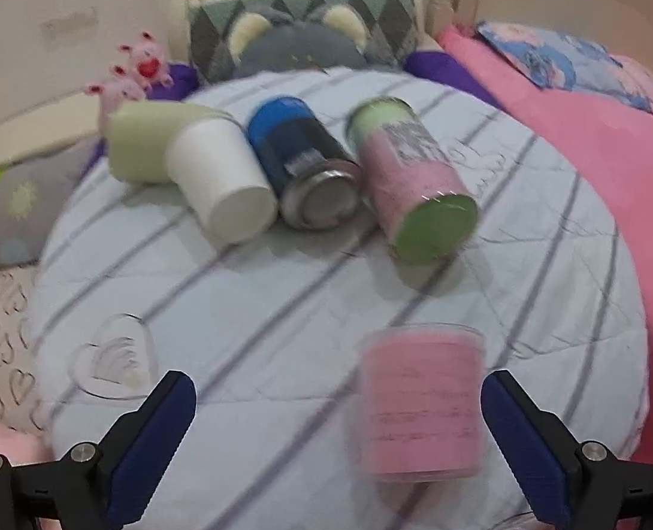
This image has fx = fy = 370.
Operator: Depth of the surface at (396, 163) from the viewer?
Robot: 23.6 centimetres
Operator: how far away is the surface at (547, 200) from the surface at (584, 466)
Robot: 30.4 centimetres
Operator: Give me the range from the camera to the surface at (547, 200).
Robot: 30.1 centimetres
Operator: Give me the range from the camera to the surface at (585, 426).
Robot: 17.2 centimetres
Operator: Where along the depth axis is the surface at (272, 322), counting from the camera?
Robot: 22.5 centimetres
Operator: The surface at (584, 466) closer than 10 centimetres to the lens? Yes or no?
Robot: yes
